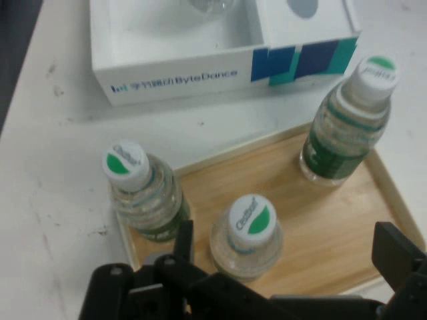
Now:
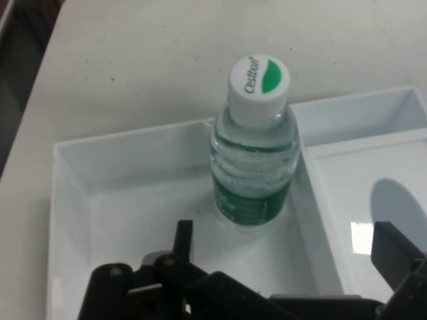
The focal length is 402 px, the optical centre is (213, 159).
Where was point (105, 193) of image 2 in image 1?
out of view
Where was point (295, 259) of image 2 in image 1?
[239, 29]
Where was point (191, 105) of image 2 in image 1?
out of view
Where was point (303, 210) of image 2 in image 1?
out of view
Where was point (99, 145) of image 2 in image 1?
out of view
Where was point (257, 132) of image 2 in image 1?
out of view
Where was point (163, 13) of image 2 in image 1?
out of view
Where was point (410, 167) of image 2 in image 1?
out of view
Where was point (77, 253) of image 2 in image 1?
[99, 12]
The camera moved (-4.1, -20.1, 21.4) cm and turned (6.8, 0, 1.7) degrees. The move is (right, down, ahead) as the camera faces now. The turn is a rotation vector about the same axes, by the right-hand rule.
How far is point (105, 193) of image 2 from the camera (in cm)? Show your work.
Same point in image 1: out of view, so can't triangulate
Depth by eye: about 39.9 cm
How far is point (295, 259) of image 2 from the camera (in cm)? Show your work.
Same point in image 1: (239, 29)
Lens distortion: small
With the camera's turn undone = (239, 29) rotated by (-6.8, 0, -1.7) degrees = (235, 79)
Parallax in y = 79 - 259 = -180 px
Pixels from centre = 79 - 159 = -80 px
Depth = (focal length * move down - pixels from centre * move ahead) / parallax = (402 * (-20.1) - (-80) * 21.4) / (-180) = (-8080.2 - (-1712)) / (-180) = -6368.2 / (-180) = 35.4 cm
